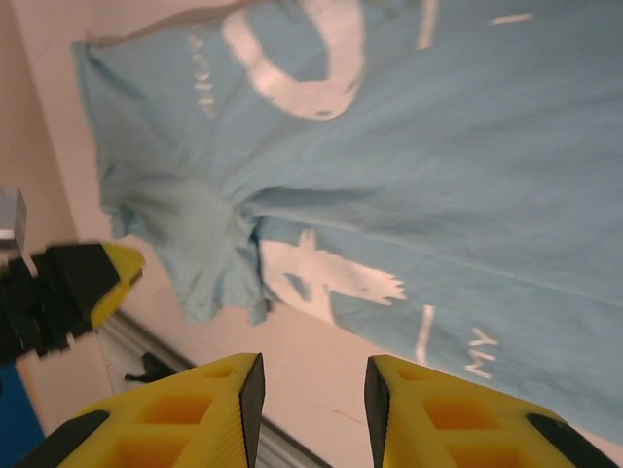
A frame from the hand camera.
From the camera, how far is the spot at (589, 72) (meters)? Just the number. 0.138
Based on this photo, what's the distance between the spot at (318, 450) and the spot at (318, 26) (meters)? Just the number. 0.333
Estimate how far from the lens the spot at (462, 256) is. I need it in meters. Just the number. 0.192
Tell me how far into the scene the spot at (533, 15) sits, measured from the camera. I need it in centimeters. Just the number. 14.4
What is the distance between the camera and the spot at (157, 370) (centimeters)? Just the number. 53.3
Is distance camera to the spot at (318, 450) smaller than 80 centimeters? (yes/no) yes
